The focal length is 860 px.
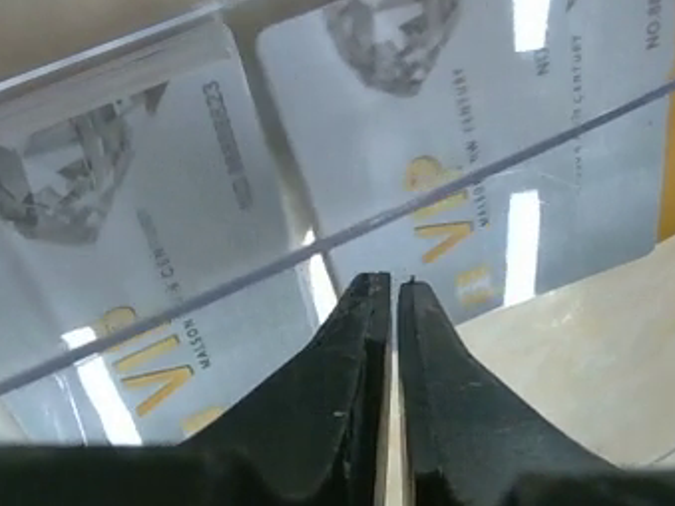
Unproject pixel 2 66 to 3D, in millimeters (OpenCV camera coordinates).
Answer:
(-50, -28, 131)

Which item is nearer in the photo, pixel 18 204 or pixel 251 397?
pixel 251 397

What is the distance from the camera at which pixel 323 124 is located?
15.0 centimetres

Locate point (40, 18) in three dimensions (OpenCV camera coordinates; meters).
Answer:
(-0.044, -0.035, 0.129)

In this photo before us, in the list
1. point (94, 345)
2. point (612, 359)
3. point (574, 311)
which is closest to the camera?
point (94, 345)

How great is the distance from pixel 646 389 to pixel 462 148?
163 millimetres

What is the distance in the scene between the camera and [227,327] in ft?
0.521

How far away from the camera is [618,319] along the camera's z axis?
25.3 centimetres

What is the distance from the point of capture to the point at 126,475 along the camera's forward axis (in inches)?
1.33

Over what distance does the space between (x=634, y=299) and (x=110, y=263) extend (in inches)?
6.55

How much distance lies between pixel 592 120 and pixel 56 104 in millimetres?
100

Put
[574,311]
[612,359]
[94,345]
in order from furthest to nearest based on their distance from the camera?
[612,359]
[574,311]
[94,345]

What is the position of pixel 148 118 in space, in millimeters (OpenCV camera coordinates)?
(-28, -20, 130)

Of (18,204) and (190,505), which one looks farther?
(18,204)

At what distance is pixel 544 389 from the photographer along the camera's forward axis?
0.842 feet

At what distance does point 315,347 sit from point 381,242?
0.063m

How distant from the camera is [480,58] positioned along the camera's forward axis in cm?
15.2

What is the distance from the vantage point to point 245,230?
0.149m

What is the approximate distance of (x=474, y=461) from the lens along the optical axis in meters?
0.073

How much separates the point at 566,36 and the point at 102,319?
0.096 metres

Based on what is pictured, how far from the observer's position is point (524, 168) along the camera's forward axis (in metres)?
0.169

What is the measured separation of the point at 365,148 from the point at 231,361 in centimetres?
4.7
